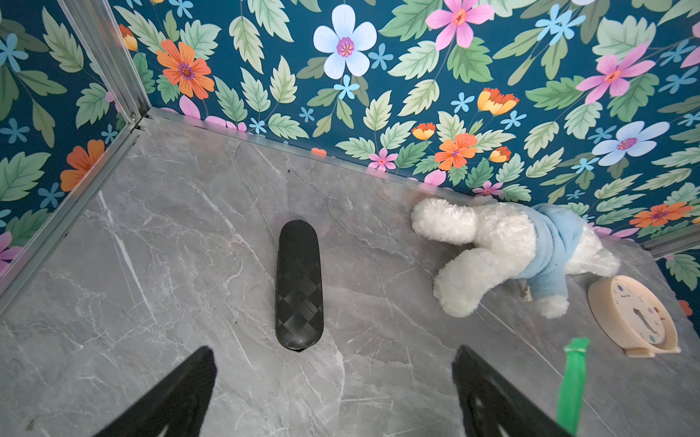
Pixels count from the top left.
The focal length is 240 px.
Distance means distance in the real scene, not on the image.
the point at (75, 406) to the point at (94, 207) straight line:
227 millimetres
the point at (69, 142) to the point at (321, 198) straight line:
377 millimetres
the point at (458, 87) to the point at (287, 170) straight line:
304 millimetres
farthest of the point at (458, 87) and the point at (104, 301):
the point at (458, 87)
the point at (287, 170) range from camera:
447 millimetres
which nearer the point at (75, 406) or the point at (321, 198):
the point at (75, 406)
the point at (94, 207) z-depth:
339 millimetres
